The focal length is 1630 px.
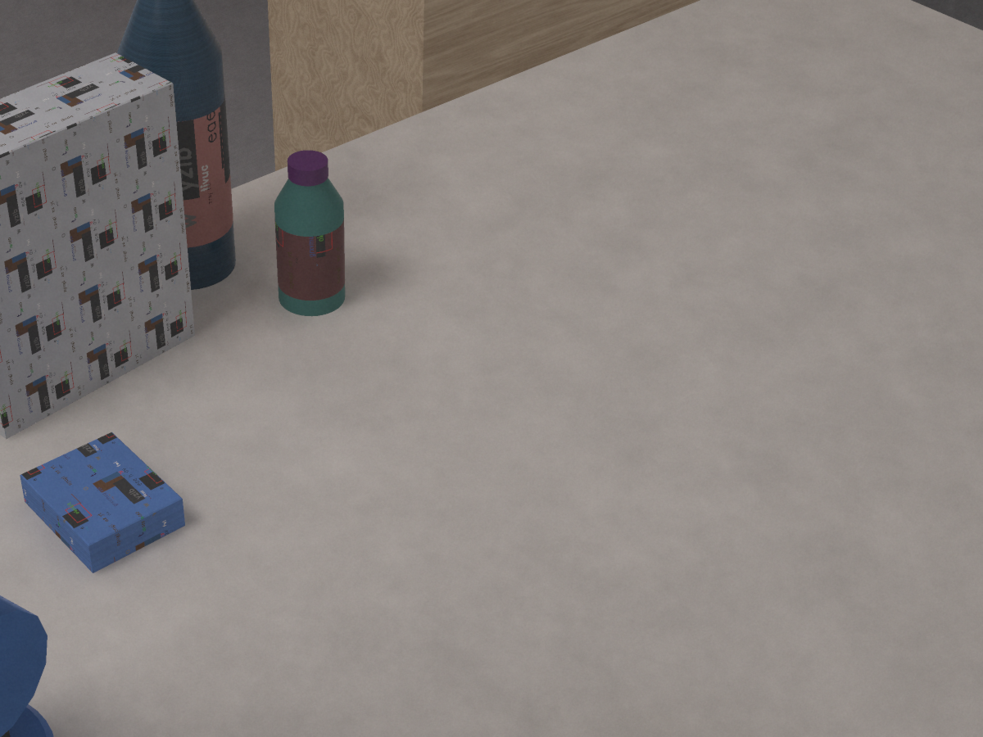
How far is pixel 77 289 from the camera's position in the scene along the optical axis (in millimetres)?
1116

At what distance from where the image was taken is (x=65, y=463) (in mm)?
1074

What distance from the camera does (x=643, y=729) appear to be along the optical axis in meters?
0.95

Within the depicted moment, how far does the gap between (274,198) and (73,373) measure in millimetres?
302

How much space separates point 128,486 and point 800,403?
0.49 meters

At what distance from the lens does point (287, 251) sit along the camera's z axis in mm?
1226

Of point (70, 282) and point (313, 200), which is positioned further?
point (313, 200)

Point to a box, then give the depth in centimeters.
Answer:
(102, 501), 104.7 centimeters

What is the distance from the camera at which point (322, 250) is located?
4.011 ft

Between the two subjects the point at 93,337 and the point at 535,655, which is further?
the point at 93,337

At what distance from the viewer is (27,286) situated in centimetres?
108.0

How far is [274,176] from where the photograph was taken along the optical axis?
1.42 meters

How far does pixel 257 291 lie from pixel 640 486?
1.176ft

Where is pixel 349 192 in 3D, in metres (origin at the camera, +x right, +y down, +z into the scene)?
(-0.122, -0.152, 1.401)

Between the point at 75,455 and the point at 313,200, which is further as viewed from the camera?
the point at 313,200

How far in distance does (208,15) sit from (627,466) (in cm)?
218.1

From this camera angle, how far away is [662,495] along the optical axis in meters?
1.11

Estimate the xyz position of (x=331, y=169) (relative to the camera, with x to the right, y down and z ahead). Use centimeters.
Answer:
(-14.1, -17.5, 143.0)
